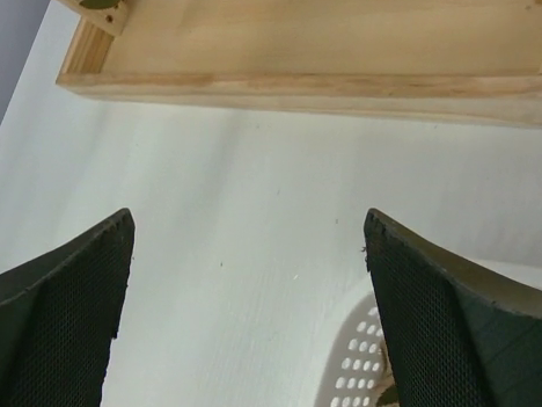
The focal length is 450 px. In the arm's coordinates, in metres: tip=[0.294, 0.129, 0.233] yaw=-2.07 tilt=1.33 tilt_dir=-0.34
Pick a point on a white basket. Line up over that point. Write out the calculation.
White basket: at (353, 371)
Where the gripper would land: (421, 291)
Error right in the image: about -0.035 m
Error up in the image: about -0.051 m
Image right, in the arm's axes = (cos(yaw), sin(yaw)) = (cos(-2.07), sin(-2.07)) = (-0.479, -0.878)
Image up, in the arm's axes = (-sin(yaw), cos(yaw)) = (0.878, -0.479)
Move = error right * image right + error up * image up = -0.035 * (-0.479, -0.878) + (-0.051) * (0.878, -0.479) = (-0.028, 0.055) m
Goal = tip + move = (0.294, 0.129) + (-0.028, 0.055) = (0.266, 0.184) m
Length of the move = sqrt((-0.028)^2 + 0.055^2) = 0.062 m
Lined up to begin with (within 0.02 m)? 0.062 >= 0.02, so no
